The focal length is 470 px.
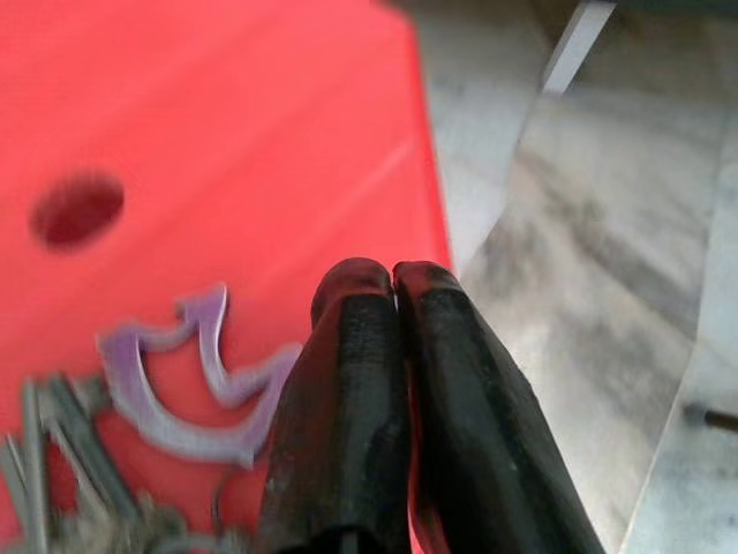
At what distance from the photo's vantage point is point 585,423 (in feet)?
1.878

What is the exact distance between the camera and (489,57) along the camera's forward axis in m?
0.841

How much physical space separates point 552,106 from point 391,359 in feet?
2.826

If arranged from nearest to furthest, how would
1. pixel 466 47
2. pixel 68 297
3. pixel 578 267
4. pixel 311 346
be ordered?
1. pixel 311 346
2. pixel 68 297
3. pixel 578 267
4. pixel 466 47

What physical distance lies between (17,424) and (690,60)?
1112 millimetres

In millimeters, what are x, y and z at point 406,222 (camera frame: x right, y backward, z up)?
(12, -155, 16)

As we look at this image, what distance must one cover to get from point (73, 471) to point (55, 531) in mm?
13

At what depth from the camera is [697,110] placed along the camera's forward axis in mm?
830

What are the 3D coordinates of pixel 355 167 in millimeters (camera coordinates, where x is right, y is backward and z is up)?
(-5, -164, 37)

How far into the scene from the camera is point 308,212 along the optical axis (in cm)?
15.5

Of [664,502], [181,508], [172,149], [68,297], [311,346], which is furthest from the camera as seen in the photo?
[664,502]

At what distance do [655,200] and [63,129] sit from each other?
31.72 inches

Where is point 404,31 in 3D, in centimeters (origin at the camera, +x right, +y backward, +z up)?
(1.4, -19.6, 10.2)

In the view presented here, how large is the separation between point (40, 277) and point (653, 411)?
663 millimetres

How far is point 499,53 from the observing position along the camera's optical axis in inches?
33.30

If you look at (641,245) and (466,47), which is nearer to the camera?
(641,245)

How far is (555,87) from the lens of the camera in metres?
0.793

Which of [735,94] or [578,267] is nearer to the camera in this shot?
[578,267]

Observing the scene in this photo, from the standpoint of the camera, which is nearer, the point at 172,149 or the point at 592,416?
the point at 172,149

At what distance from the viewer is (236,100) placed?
0.175m

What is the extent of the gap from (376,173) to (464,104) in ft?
2.272

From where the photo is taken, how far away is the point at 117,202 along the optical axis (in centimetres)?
15.3

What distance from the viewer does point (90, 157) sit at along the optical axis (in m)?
0.160
